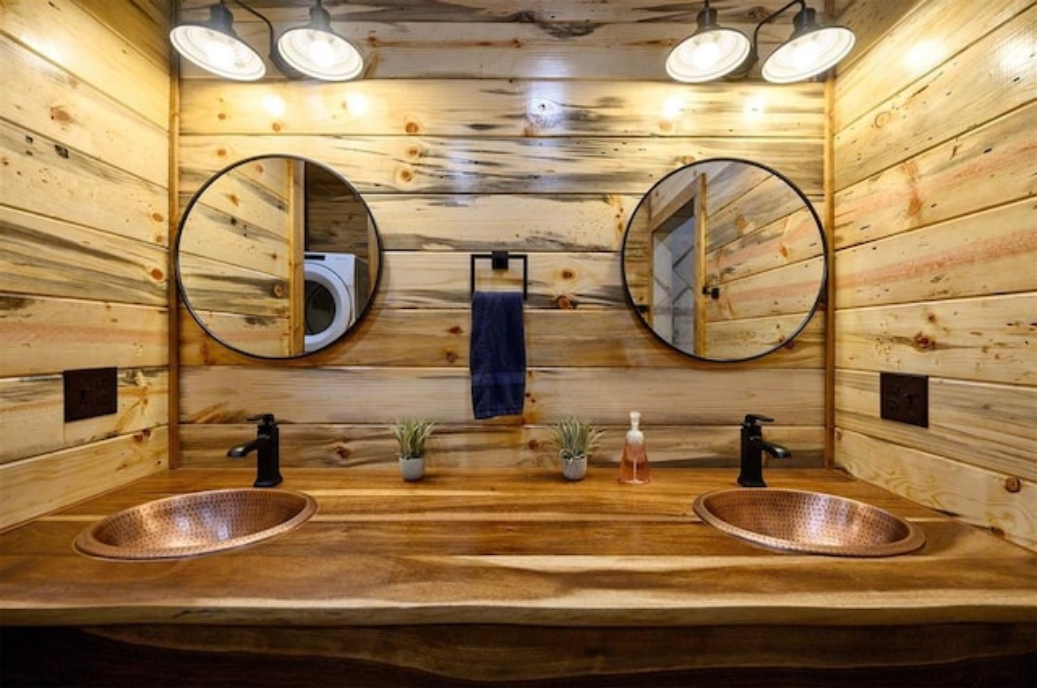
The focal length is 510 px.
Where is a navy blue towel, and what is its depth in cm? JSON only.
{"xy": [496, 353], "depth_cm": 140.0}
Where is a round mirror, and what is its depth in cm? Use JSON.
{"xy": [277, 256], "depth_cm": 141.8}
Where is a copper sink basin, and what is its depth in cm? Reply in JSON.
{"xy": [195, 523], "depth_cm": 125.1}
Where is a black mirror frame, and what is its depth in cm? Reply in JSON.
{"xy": [180, 276], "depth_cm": 141.2}
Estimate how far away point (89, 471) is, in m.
1.229
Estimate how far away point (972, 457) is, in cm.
109.7
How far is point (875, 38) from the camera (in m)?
1.311
